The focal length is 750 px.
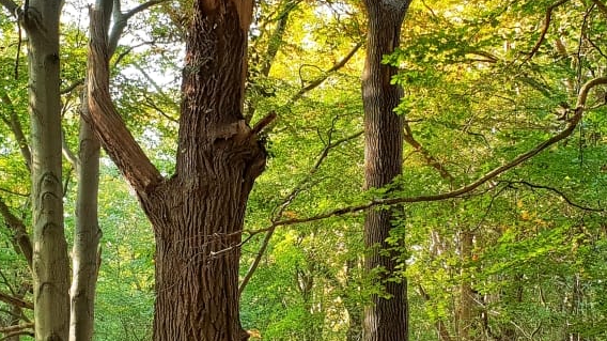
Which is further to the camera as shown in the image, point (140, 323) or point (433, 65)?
point (140, 323)

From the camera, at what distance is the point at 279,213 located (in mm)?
4251

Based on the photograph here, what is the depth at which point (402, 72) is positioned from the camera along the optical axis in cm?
555

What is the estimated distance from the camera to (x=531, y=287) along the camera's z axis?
8394 millimetres

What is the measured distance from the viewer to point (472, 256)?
6.81m

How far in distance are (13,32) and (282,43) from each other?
3.87m

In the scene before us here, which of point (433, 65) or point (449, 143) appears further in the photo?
point (449, 143)

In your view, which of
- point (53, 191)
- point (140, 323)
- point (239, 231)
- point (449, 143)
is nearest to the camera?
point (239, 231)

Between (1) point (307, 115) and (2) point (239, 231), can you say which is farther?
(1) point (307, 115)

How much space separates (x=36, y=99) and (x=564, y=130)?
182 inches

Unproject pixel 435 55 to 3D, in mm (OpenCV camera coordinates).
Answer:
(959, -839, 5556)

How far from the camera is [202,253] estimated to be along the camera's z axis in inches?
186

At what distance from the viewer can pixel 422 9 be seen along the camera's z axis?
11206mm

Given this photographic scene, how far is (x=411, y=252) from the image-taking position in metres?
6.96

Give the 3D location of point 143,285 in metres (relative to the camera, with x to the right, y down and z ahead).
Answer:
(-3.93, 2.84, 18.36)

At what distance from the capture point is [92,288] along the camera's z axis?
739 cm

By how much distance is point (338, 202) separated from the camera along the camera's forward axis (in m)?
9.10

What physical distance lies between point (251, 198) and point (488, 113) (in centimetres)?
417

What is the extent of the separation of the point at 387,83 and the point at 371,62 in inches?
10.6

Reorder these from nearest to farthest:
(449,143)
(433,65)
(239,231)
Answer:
(239,231) < (433,65) < (449,143)

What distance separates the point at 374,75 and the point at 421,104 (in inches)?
21.6

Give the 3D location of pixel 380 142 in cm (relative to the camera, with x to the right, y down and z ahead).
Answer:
(75, -27, 742)

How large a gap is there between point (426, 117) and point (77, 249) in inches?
169
